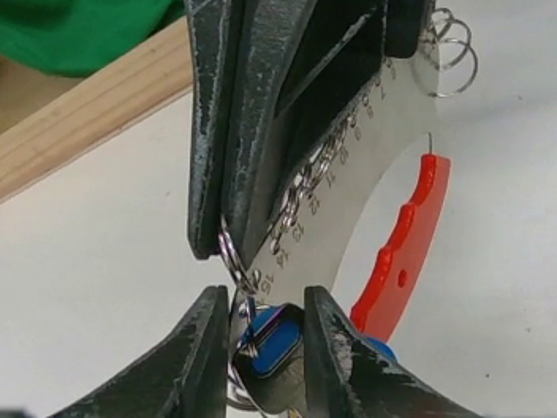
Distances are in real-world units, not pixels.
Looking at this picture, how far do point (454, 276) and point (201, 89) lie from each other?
22.4 centimetres

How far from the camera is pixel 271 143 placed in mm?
143

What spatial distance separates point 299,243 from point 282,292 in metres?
0.014

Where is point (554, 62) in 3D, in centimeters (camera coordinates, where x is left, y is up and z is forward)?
(-15.9, 8.4, 35.5)

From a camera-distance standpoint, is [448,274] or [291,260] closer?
[291,260]

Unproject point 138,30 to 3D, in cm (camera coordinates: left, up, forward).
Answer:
(12.5, 15.9, 55.2)

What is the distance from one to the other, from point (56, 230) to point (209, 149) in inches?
16.30

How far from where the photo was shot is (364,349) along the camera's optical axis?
10.1cm

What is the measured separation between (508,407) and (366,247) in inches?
4.60

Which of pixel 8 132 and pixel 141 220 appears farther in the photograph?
pixel 8 132

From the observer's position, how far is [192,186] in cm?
14.1

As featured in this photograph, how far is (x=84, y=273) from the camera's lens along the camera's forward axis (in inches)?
18.48

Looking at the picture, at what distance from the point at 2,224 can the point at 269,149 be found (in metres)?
0.487

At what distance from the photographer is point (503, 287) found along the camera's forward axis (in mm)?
307

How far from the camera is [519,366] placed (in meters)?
0.285

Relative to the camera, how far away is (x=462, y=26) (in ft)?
1.319

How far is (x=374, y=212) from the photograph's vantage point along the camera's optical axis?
36.6 centimetres

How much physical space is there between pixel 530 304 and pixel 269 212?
0.193 meters

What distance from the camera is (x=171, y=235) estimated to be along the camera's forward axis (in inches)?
17.42

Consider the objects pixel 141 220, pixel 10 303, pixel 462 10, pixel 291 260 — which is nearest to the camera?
pixel 291 260

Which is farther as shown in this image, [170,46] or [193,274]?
[170,46]

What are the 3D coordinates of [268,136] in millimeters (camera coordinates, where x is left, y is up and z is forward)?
(2, 16, 140)

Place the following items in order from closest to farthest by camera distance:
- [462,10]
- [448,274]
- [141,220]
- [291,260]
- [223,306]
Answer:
1. [223,306]
2. [291,260]
3. [448,274]
4. [462,10]
5. [141,220]
